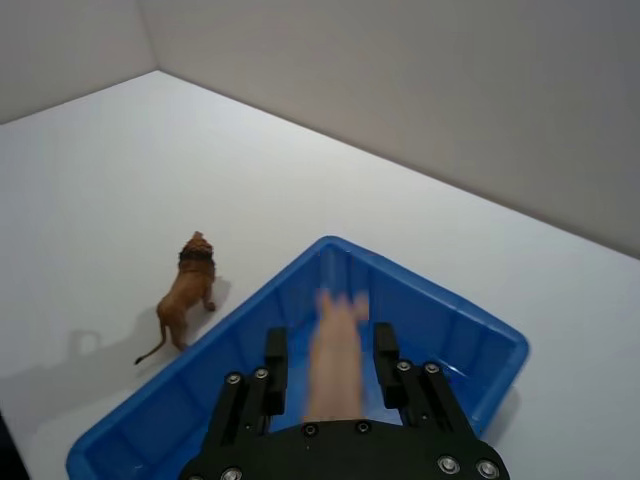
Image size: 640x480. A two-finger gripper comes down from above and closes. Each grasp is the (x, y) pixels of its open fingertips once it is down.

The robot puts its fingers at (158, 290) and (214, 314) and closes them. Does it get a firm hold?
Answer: Yes

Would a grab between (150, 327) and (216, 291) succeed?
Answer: No

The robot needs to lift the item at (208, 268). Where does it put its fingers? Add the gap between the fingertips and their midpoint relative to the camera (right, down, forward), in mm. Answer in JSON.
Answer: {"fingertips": [[159, 276], [227, 288]], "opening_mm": 71, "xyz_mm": [-115, 39, 364]}

